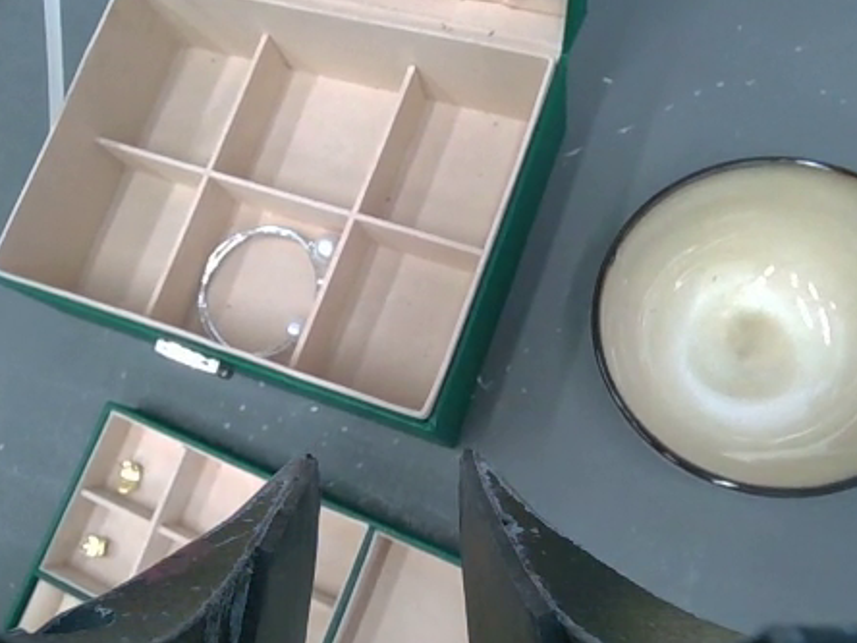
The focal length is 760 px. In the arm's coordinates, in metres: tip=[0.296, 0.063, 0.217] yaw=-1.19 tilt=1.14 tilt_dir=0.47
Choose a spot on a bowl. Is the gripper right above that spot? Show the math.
Bowl: at (774, 327)
Spot straight below the gripper: (478, 530)
Offset right in the image ≈ 0.133 m
Offset up in the image ≈ 0.084 m
Image right, in the arm's axes = (cos(yaw), sin(yaw)) = (cos(-1.19), sin(-1.19)) = (0.372, -0.928)
Image up, in the arm's axes = (-sin(yaw), cos(yaw)) = (0.928, 0.372)
Move = offset right × image right + offset up × image up = 0.133 × (0.372, -0.928) + 0.084 × (0.928, 0.372) = (0.127, -0.092) m
Target = tip + move = (0.296, 0.063) + (0.127, -0.092) = (0.423, -0.029) m
Length of the move = √(0.127² + (-0.092)²) = 0.157 m
Lined up (within 0.02 m)? 0.157 ≥ 0.02, so no
